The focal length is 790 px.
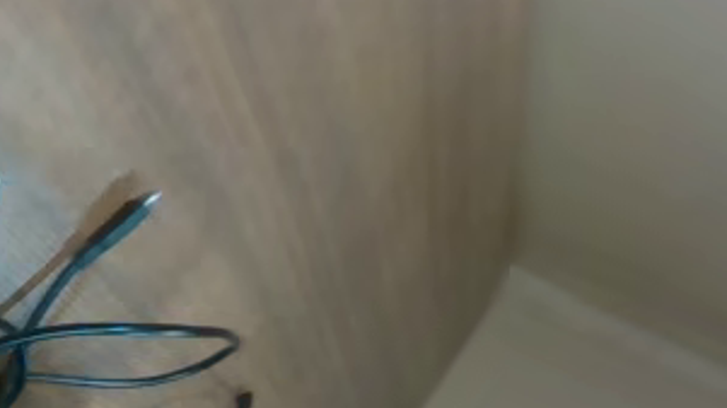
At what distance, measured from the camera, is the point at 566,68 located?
0.628m

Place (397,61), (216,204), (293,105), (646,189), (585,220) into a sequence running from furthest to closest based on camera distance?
(585,220), (646,189), (397,61), (293,105), (216,204)

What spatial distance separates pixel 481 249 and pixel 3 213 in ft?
1.951

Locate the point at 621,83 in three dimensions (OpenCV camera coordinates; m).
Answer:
(0.177, -0.083, 0.610)

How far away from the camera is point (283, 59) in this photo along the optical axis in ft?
1.167

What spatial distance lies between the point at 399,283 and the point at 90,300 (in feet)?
1.145

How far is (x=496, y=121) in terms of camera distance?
65.7cm

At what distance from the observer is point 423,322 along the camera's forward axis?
0.723 metres

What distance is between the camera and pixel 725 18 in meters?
0.520

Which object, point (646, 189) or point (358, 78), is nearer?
point (358, 78)

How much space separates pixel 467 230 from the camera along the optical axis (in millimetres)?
715

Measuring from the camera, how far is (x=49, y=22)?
23.2 cm

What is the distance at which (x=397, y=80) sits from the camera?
1.531 ft

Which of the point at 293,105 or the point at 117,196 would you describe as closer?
the point at 117,196

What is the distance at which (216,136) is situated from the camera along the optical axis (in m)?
0.333

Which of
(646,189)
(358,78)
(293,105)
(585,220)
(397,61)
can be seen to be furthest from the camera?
(585,220)

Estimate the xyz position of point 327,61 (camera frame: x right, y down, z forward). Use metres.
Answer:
(-0.019, -0.068, 0.389)

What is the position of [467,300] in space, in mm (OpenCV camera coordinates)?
(100, 99, 821)

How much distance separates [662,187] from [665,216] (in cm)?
4.0

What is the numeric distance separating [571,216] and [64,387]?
0.579 m

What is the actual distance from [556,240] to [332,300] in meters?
0.382

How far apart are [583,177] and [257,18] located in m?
0.467

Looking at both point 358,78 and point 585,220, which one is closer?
point 358,78
